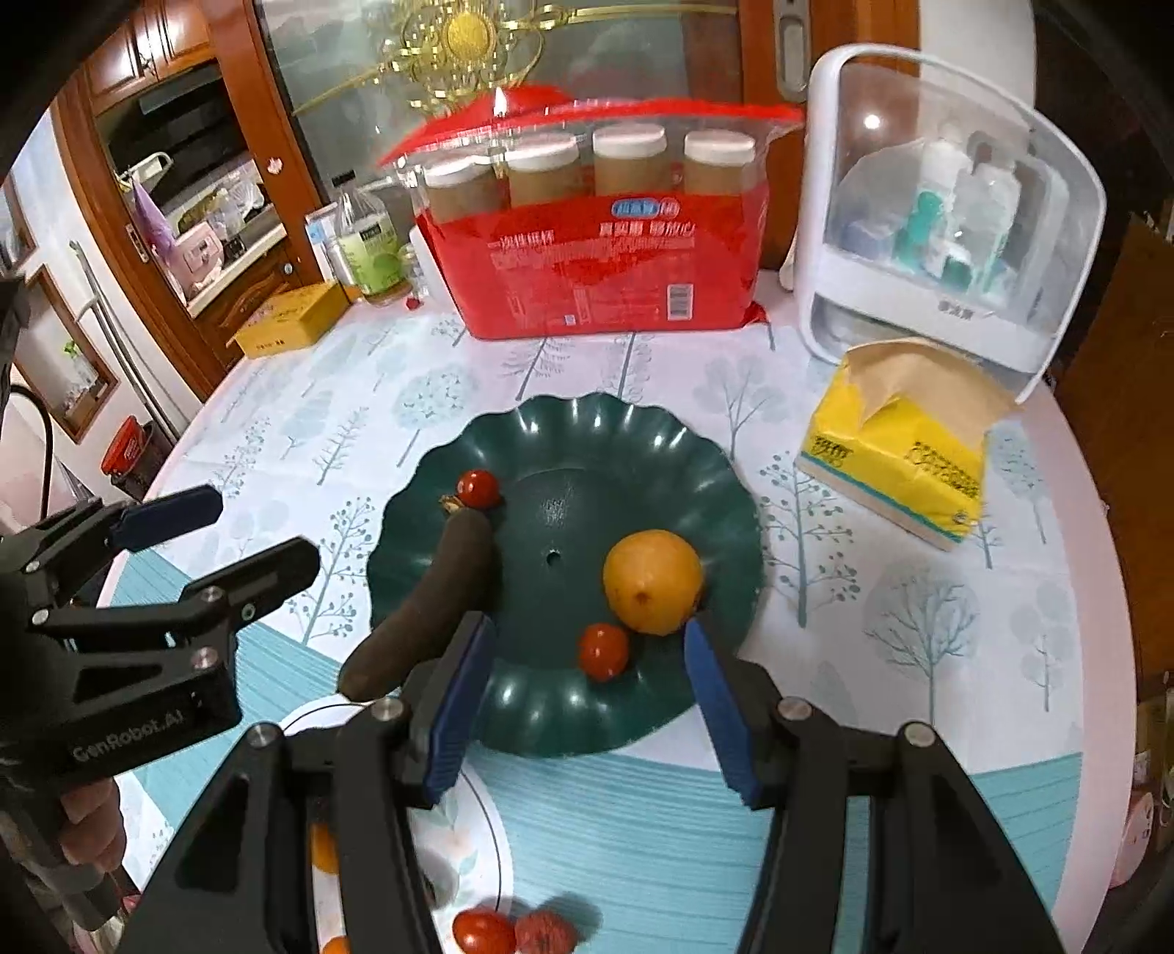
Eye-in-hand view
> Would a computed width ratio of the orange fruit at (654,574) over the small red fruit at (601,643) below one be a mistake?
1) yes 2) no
1)
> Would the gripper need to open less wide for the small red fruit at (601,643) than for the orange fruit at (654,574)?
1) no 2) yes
2)
